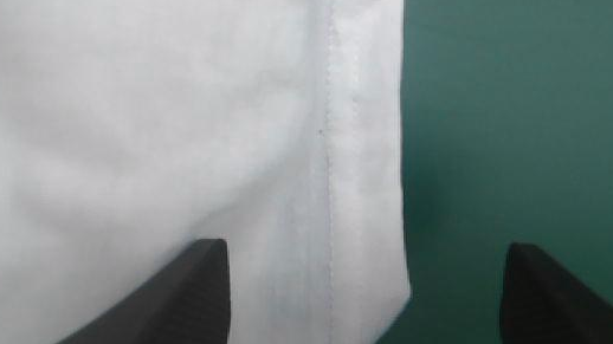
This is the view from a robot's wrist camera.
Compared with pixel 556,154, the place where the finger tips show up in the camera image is lower.
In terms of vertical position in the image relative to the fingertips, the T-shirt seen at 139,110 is further up.
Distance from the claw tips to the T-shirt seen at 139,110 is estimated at 5.9 centimeters.
